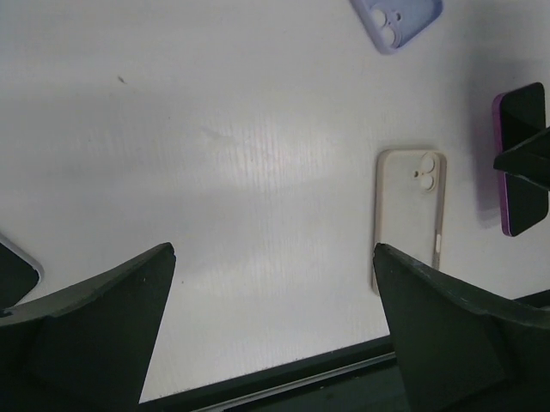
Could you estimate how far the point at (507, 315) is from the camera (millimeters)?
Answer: About 70 mm from the camera.
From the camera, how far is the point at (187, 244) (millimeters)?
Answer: Approximately 282 mm.
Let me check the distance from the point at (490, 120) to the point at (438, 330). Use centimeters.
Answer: Close to 34.2 cm.
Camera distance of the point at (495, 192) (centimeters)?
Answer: 37.1 cm or so.
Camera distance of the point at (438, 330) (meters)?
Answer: 0.090 m from the camera.
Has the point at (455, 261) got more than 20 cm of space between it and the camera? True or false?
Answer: true
